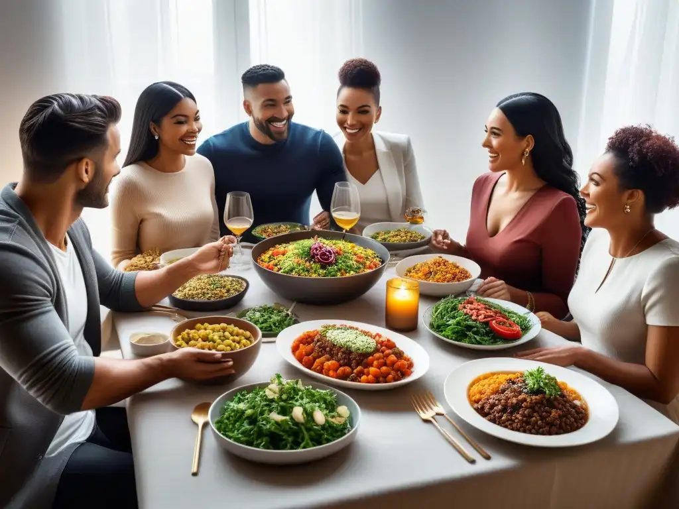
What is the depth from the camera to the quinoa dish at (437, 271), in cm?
216.8
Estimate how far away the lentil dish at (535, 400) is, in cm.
133.3
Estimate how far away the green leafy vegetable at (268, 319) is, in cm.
183.1
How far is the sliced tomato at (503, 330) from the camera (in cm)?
172.0
